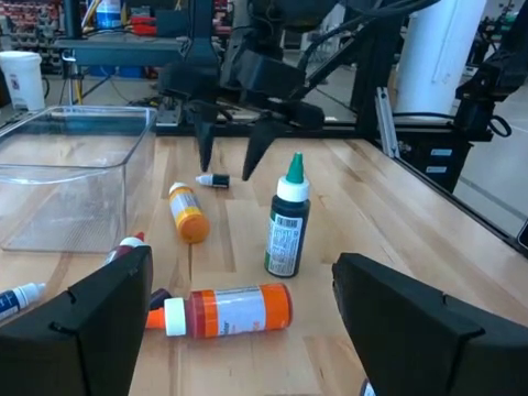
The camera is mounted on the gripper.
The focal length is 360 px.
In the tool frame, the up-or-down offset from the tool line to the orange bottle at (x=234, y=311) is 0.118m down.
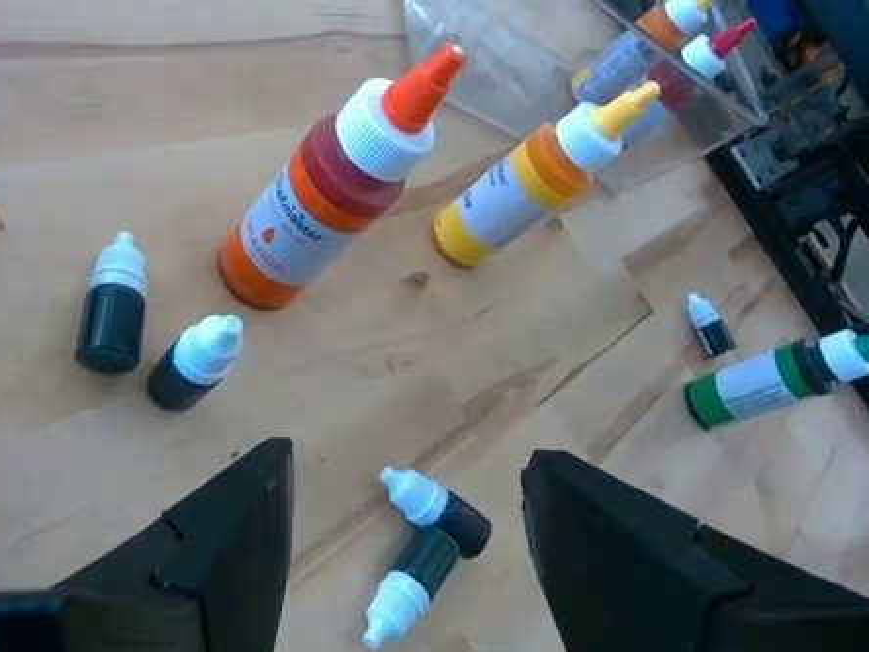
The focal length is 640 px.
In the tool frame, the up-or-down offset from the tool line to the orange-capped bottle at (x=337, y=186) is 0.039m up.
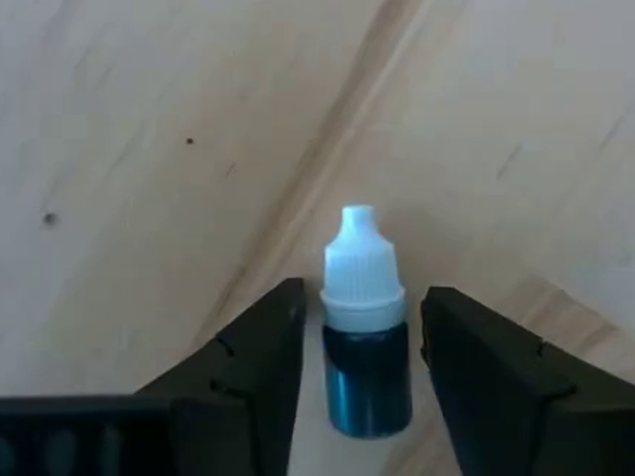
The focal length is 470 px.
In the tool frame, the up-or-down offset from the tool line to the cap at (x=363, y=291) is 0.012m up.
